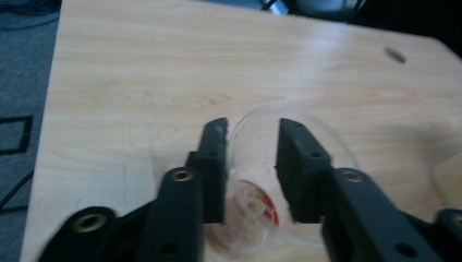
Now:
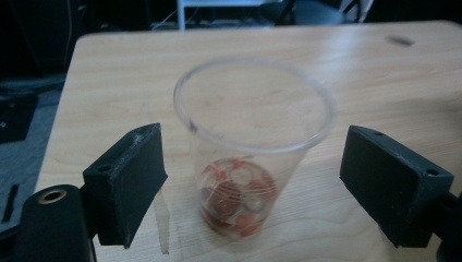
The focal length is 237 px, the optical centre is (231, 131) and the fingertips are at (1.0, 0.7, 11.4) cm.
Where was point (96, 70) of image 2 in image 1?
[92, 37]
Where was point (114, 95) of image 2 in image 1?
[114, 75]
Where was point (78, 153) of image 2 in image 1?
[78, 147]
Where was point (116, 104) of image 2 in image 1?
[116, 87]
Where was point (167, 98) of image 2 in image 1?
[171, 89]
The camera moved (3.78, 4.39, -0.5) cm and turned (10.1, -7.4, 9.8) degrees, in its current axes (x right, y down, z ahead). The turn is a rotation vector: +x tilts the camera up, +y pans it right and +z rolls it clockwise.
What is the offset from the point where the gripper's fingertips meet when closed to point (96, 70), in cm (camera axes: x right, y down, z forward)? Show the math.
Same point in image 1: (92, 37)
Lens distortion: small
Corrected for the turn = (92, 37) rotated by (-10.1, 7.4, -9.8) degrees = (126, 106)
Parallax in y = 106 - 70 = 36 px
Pixels from centre = 106 - 131 = -25 px
Depth = (focal length * move down - pixels from centre * move ahead) / parallax = (237 * 4.39 - (-25) * (-0.5)) / 36 = (1040.43 - 12.5) / 36 = 1027.93 / 36 = 28.6 cm
Right of the camera = (x - centre x) * depth / focal length = (96 - 231) * 28.6 / 237 = -16.3 cm
Down from the camera = (y - centre y) * depth / focal length = (70 - 131) * 28.6 / 237 = -7.4 cm
Offset = (right, down, depth) - fingertips = (-16.3, -7.4, 28.6) - (1.0, 0.7, 11.4) = (-17.3, -8.1, 17.2) cm
Between the fingers? no
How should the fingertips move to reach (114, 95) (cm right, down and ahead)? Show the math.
Same point in image 1: (114, 75)
Lens distortion: small
Corrected for the turn = (114, 75) rotated by (-10.1, 7.4, -9.8) degrees = (148, 136)
Parallax in y = 136 - 95 = 41 px
Pixels from centre = 136 - 131 = 5 px
Depth = (focal length * move down - pixels from centre * move ahead) / parallax = (237 * 4.39 - 5 * (-0.5)) / 41 = (1040.43 - (-2.5)) / 41 = 1042.93 / 41 = 25.4 cm
Right of the camera = (x - centre x) * depth / focal length = (114 - 231) * 25.4 / 237 = -12.5 cm
Down from the camera = (y - centre y) * depth / focal length = (95 - 131) * 25.4 / 237 = -3.9 cm
Offset = (right, down, depth) - fingertips = (-12.5, -3.9, 25.4) - (1.0, 0.7, 11.4) = (-13.5, -4.6, 14.0) cm
Between the fingers? no
